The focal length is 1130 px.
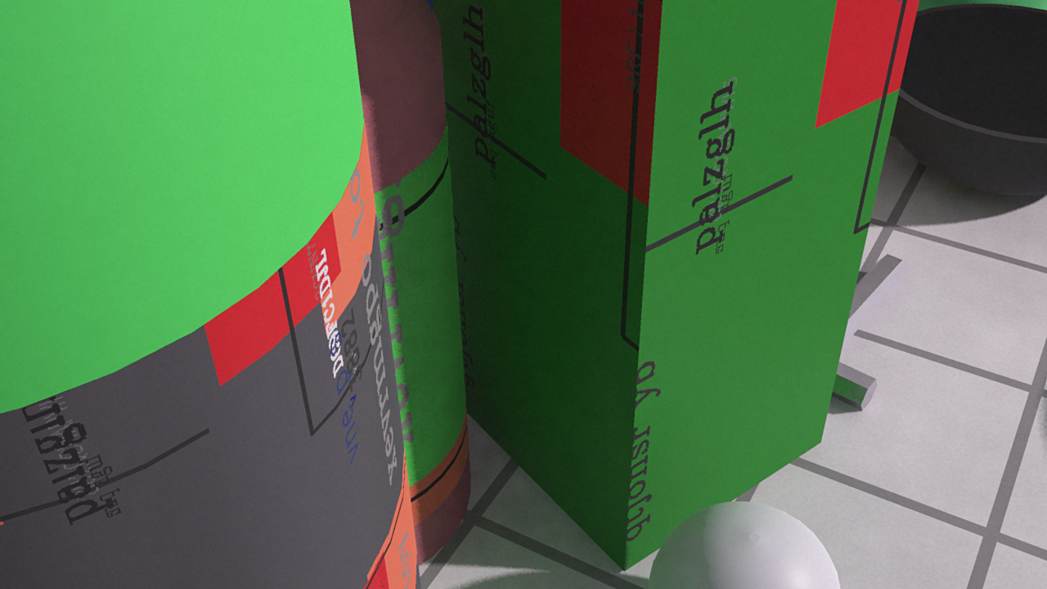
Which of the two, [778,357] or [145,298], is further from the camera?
[778,357]

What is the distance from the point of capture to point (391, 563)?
0.15 metres

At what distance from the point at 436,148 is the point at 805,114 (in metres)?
0.07

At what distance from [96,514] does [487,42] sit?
140 mm

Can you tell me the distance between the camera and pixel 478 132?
0.24m

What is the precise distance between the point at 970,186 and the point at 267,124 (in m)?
0.33

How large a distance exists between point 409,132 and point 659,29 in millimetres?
49

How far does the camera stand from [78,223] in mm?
88

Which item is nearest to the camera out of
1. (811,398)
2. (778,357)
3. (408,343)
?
(408,343)

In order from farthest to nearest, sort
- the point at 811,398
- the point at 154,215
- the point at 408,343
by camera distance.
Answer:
the point at 811,398
the point at 408,343
the point at 154,215

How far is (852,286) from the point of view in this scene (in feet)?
0.86

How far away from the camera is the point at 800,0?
0.641 feet

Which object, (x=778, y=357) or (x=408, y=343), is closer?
(x=408, y=343)

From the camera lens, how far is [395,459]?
15.1 cm

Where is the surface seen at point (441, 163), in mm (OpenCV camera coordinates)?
(-16, -25, 217)

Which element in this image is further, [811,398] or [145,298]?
[811,398]

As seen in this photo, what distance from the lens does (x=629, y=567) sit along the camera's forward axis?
267mm

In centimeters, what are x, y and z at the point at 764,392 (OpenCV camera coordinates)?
(5.6, 2.3, 26.3)

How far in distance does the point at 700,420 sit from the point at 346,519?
131 millimetres

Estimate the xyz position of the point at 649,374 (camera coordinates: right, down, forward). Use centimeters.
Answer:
(2.5, 1.6, 22.8)

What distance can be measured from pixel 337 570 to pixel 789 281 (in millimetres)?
138

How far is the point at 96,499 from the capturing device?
103 mm

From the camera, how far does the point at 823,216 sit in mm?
238
